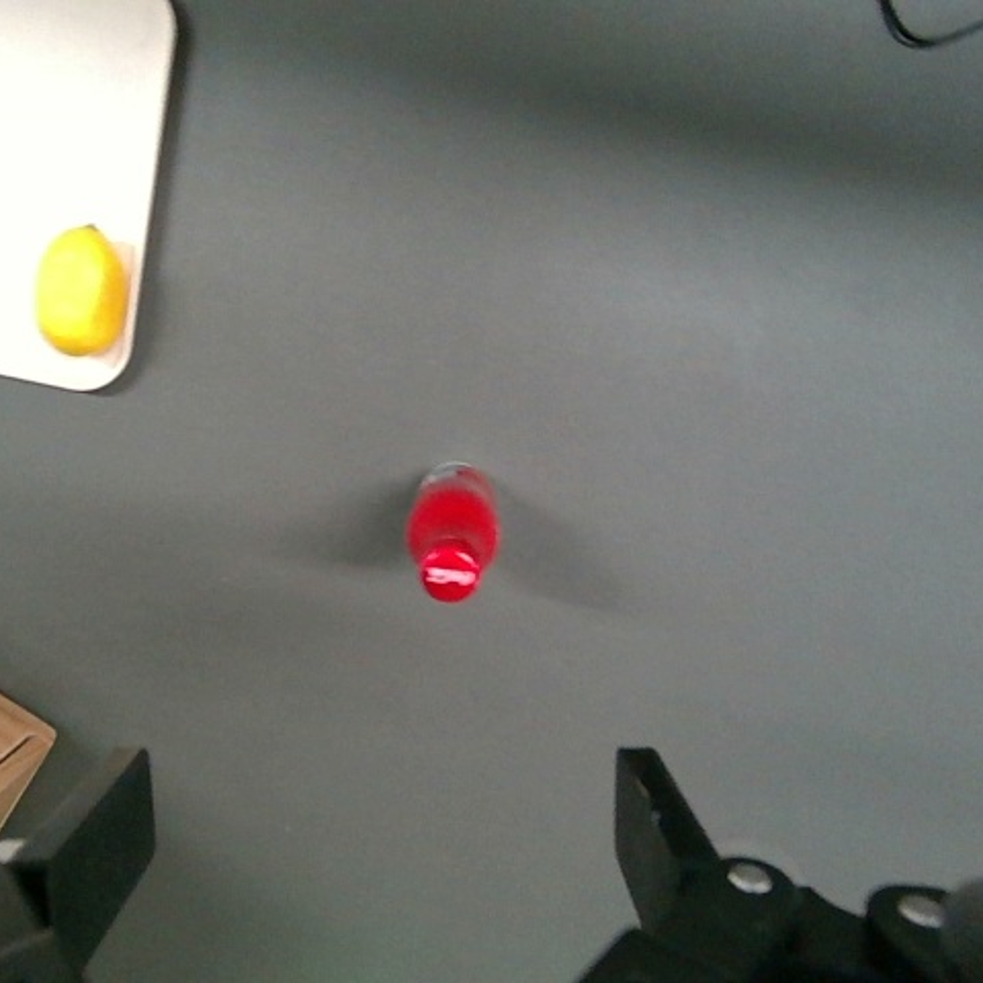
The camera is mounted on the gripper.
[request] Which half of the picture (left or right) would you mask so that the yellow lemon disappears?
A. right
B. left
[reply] B
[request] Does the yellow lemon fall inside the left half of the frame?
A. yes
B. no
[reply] A
